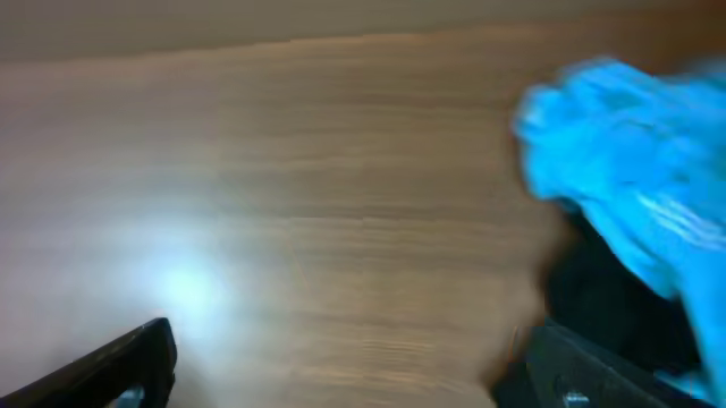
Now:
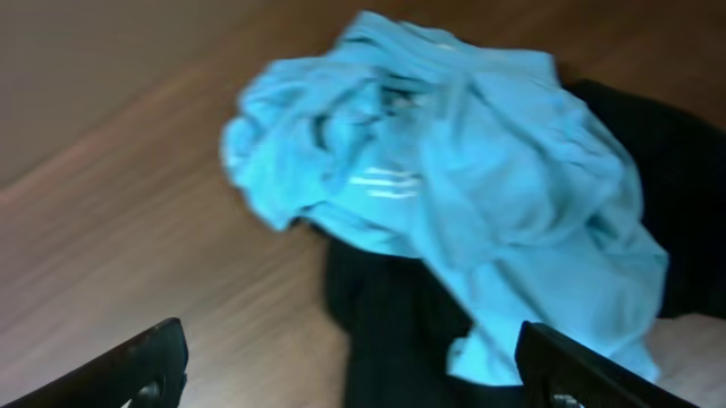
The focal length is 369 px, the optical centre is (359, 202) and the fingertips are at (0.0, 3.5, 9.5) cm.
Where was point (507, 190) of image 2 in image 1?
out of view
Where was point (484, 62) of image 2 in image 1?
out of view
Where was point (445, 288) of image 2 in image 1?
[693, 333]
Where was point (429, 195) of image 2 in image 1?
out of view
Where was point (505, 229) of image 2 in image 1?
out of view
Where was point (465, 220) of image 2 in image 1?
out of view
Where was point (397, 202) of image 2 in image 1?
[688, 245]
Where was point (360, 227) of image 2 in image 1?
[625, 238]
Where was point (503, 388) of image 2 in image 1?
out of view
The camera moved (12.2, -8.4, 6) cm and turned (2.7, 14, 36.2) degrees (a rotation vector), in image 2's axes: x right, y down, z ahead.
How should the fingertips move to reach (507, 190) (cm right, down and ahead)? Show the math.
Match in image 1: out of view, so can't triangulate
Estimated depth ~ 22.4 cm
Right of the camera = (x - centre x) * depth / focal length = (507 - 359) * 22.4 / 369 = 9.0 cm
Down from the camera = (y - centre y) * depth / focal length = (190 - 202) * 22.4 / 369 = -0.7 cm
From the fingertips = (right, down, depth) - fingertips = (9.0, -0.7, 22.4) - (0.0, 3.5, 9.5) = (9.0, -4.2, 12.9) cm
Is that point where the fingertips would close? no
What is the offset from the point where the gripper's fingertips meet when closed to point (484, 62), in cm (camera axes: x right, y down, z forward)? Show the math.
Match in image 1: out of view, so can't triangulate
Estimated depth ~ 27.2 cm
Right of the camera = (x - centre x) * depth / focal length = (484 - 359) * 27.2 / 369 = 9.2 cm
Down from the camera = (y - centre y) * depth / focal length = (62 - 202) * 27.2 / 369 = -10.3 cm
From the fingertips = (right, down, depth) - fingertips = (9.2, -10.3, 27.2) - (0.0, 3.5, 9.5) = (9.2, -13.8, 17.7) cm
Is that point where the fingertips would close? no
